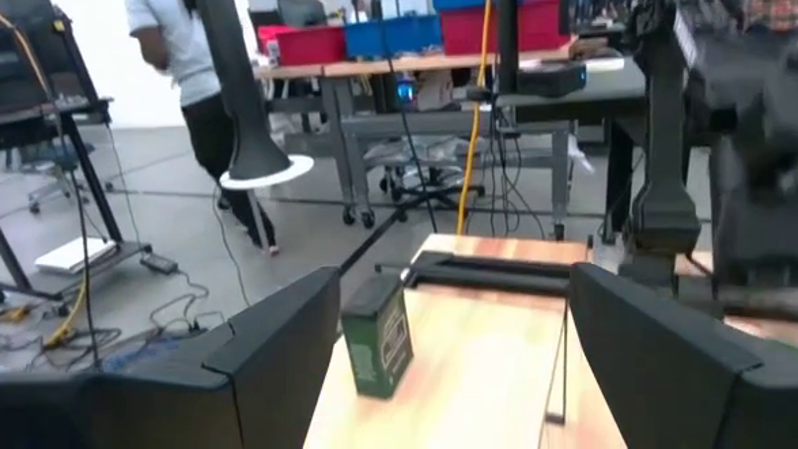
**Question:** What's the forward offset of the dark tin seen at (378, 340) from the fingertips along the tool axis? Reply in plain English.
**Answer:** The fingertips would draw level with the dark tin seen at (378, 340) after a forward move of 174 mm.

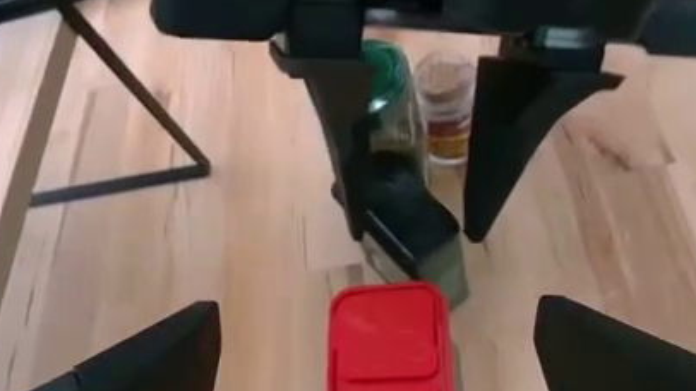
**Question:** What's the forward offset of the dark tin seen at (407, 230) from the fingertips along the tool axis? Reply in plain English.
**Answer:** The fingertips would draw level with the dark tin seen at (407, 230) after a forward move of 122 mm.

